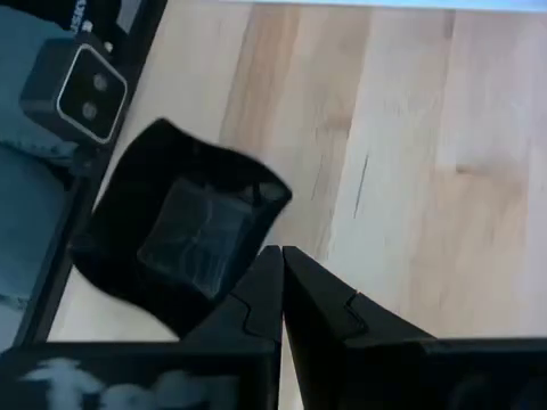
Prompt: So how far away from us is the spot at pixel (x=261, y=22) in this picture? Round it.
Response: 0.24 meters

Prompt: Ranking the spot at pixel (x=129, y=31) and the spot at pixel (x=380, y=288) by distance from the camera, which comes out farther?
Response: the spot at pixel (x=129, y=31)

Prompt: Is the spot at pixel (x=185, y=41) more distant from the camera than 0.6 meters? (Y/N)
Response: N

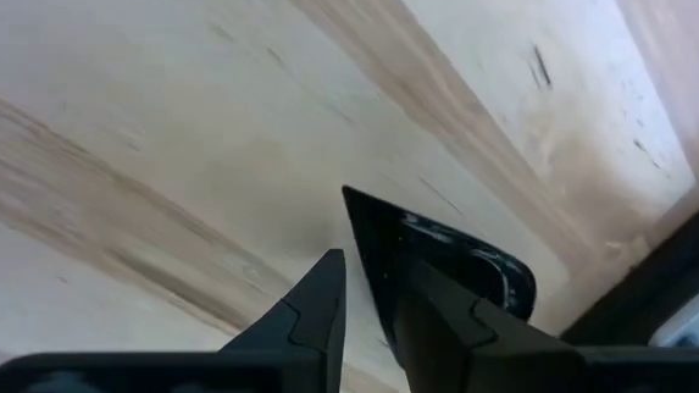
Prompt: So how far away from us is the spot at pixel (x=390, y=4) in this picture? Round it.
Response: 0.09 meters

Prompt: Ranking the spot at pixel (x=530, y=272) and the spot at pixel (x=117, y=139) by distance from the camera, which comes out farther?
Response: the spot at pixel (x=530, y=272)

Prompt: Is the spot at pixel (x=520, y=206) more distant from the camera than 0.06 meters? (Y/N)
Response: Y

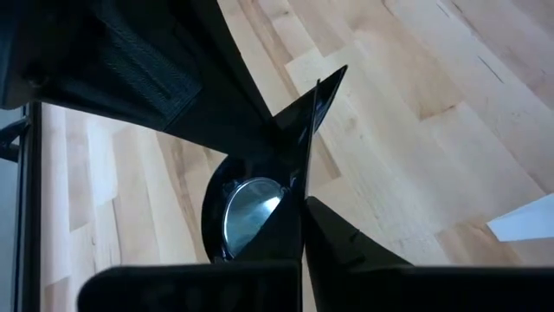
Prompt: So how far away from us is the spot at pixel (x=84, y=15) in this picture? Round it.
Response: 0.07 meters

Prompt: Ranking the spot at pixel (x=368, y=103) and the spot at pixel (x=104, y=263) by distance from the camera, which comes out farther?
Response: the spot at pixel (x=104, y=263)

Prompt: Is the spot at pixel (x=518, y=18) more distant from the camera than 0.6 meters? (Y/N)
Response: N

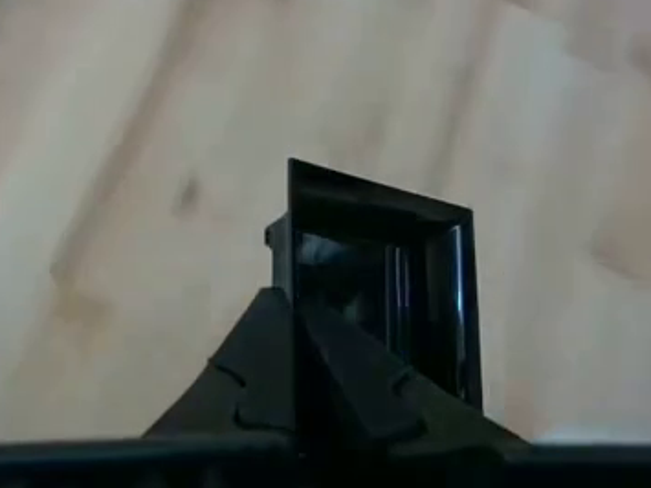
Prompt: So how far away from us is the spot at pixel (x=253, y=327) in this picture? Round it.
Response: 0.09 meters

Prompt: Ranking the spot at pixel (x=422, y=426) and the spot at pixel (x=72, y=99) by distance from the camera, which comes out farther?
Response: the spot at pixel (x=72, y=99)

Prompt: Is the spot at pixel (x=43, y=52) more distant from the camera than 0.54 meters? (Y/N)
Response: N

